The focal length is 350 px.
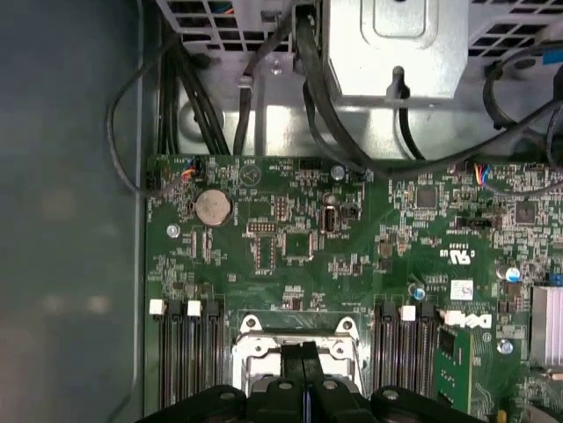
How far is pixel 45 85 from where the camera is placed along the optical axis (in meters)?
0.119

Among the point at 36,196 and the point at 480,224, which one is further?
the point at 480,224

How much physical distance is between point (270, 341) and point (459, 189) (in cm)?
13.9

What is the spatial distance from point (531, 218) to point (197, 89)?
0.689ft

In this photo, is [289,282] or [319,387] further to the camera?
[289,282]

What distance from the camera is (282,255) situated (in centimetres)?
20.3

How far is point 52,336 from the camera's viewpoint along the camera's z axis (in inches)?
4.95

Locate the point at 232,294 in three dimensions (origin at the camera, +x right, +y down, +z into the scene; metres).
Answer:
(-0.027, 0.046, 0.203)

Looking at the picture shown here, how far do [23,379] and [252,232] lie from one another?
0.121 m

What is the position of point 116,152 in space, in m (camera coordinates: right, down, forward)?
(-0.076, -0.029, 0.163)

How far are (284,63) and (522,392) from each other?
24.0 cm

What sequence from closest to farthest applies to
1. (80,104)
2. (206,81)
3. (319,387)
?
(319,387), (80,104), (206,81)

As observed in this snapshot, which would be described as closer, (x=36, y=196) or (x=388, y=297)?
(x=36, y=196)

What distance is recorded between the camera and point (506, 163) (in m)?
0.201

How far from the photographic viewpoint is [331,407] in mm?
94

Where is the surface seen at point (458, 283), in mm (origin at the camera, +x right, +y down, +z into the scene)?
(104, 40, 202)

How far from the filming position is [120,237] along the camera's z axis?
0.178 meters

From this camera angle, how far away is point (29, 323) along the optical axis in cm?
11.4

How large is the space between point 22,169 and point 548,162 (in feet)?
0.828

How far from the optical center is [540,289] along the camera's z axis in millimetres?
195

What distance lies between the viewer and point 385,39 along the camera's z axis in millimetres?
119

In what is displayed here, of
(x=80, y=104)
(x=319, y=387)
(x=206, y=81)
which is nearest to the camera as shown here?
(x=319, y=387)

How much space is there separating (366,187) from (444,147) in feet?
0.192
